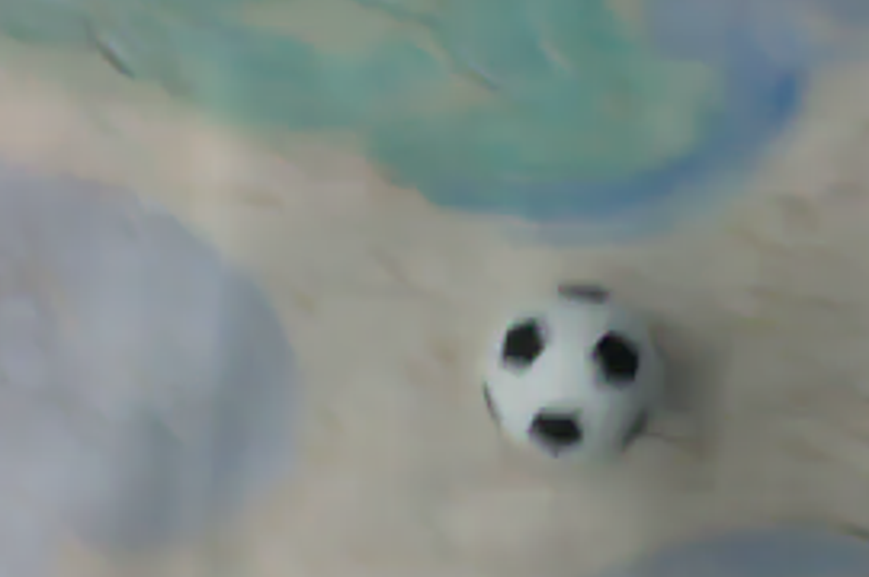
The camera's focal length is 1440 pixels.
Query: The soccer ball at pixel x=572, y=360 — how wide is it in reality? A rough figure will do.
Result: 4 cm
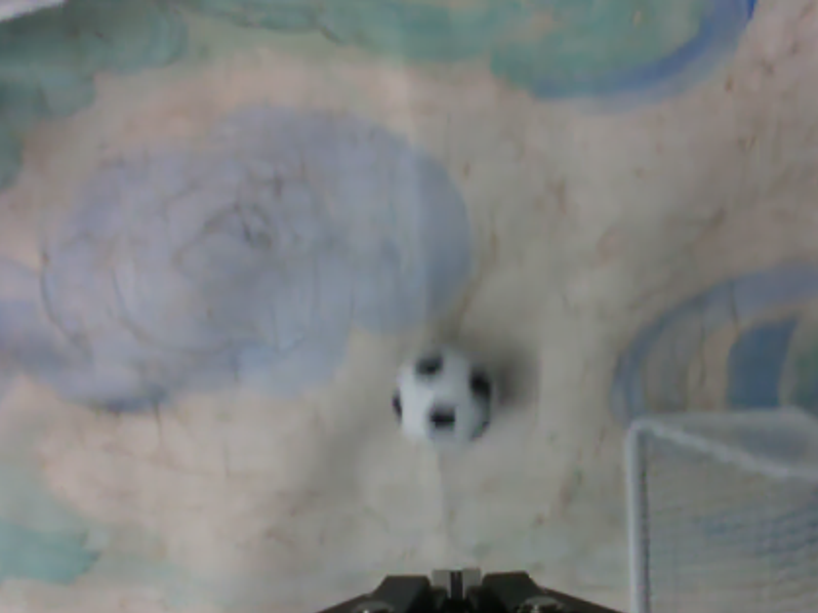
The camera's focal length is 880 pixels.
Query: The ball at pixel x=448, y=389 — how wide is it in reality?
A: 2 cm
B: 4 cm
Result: B: 4 cm
